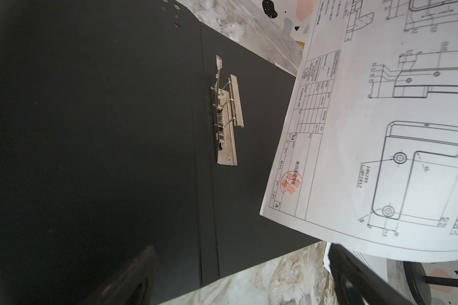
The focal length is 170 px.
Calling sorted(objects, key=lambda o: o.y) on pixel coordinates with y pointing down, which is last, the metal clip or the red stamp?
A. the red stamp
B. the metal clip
A
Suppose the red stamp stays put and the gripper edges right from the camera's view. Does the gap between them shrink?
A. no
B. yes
B
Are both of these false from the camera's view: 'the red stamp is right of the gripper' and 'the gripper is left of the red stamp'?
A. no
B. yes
A
